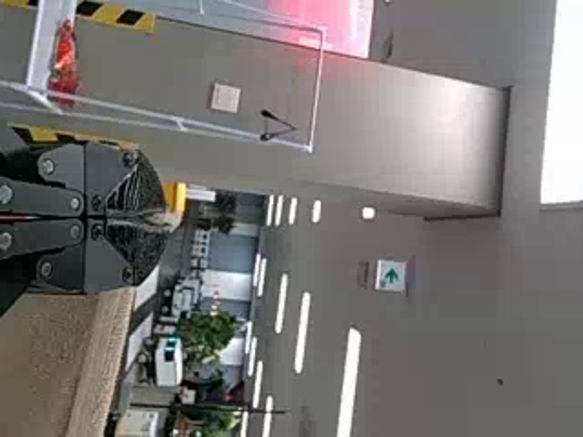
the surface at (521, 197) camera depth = 1.98 m.
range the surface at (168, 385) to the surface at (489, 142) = 6.08 m.
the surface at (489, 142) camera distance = 2.13 m.
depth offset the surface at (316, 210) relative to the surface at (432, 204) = 4.41 m.
